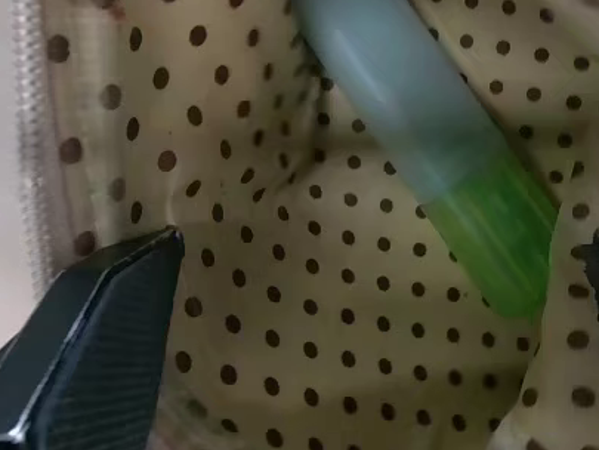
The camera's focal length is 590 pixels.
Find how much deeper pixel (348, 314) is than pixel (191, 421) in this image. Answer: 24 millimetres
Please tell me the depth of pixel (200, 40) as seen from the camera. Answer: 96 millimetres
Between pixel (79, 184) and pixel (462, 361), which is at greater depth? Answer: Pixel (462, 361)
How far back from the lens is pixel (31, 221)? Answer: 82 millimetres
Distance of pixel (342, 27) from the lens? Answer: 128 millimetres
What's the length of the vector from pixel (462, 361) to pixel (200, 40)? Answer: 83 millimetres
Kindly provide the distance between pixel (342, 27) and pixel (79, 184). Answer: 72 millimetres
